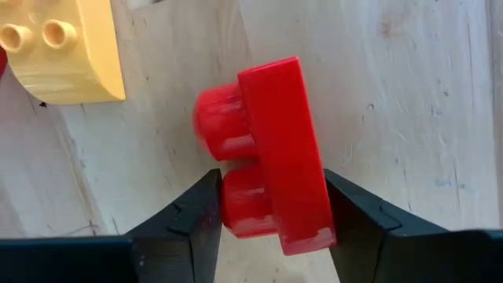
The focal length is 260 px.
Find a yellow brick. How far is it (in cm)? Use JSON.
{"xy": [64, 47], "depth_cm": 8.7}
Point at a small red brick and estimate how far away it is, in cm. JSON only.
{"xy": [270, 149], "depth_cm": 7.9}
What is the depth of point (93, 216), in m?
0.126
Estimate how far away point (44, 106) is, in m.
0.115
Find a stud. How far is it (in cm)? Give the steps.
Location: (232, 208)
Edge pixels: (238, 168), (252, 237)
Span in the image = √((252 − 238)² + (237 − 168)²) = 70 px
True span ≈ 2.5 cm
Depth = focal length × true span / span in the image = 260 × 2.5 / 70 = 9.3 cm
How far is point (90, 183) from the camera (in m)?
0.122
